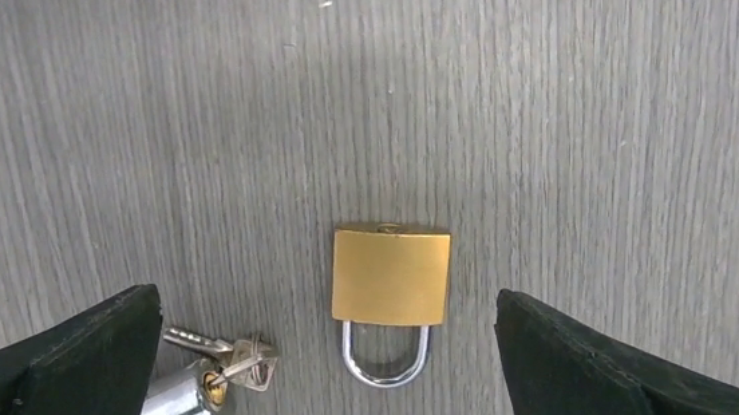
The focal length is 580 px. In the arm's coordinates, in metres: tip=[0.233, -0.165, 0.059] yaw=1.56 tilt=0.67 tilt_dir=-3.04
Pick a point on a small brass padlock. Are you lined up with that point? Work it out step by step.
Small brass padlock: at (390, 257)
Going straight down, the gripper lands at: (337, 263)
Gap right in the image ≈ 0.017 m
Gap up in the image ≈ 0.002 m
Image right, in the arm's axes = (cos(yaw), sin(yaw)) = (cos(1.56), sin(1.56)) = (0.011, 1.000)
Image up, in the arm's axes = (-sin(yaw), cos(yaw)) = (-1.000, 0.011)
Move = gap right * image right + gap up * image up = 0.017 * (0.011, 1.000) + 0.002 * (-1.000, 0.011) = (-0.002, 0.017) m
New position = tip + move = (0.233, -0.165) + (-0.002, 0.017) = (0.231, -0.148) m
Length of the move = sqrt((-0.002)^2 + 0.017^2) = 0.017 m
Lined up (within 0.02 m)? 0.017 < 0.02, so yes
